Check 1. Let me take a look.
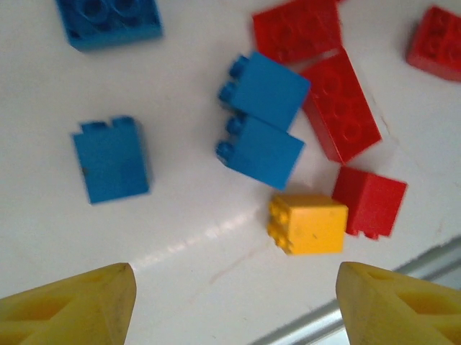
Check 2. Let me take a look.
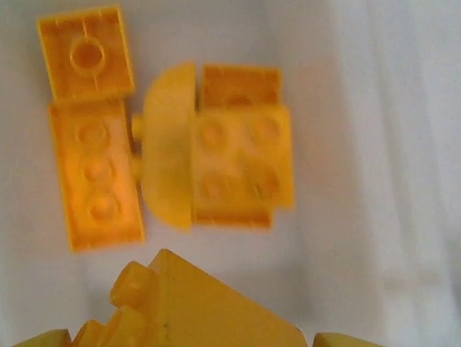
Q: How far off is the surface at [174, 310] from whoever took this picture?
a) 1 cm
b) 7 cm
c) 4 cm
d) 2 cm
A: b
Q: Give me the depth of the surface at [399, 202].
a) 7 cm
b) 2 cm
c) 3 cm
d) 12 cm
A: d
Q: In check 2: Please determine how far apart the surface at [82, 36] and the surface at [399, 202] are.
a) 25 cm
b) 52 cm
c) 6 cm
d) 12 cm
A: d
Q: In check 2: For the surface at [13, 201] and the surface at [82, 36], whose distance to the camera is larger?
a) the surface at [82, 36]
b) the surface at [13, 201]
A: a
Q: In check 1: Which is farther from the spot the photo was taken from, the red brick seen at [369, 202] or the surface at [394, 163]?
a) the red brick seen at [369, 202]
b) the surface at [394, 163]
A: b
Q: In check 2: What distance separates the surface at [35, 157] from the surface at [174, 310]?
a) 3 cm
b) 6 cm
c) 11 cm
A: c
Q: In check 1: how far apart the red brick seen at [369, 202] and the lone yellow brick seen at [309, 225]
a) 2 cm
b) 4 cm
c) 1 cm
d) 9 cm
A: b
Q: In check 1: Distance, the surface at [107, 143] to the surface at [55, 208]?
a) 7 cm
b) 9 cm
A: a
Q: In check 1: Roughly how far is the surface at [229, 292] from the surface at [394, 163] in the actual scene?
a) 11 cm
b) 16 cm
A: b
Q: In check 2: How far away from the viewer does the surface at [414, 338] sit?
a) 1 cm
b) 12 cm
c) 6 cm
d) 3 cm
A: b
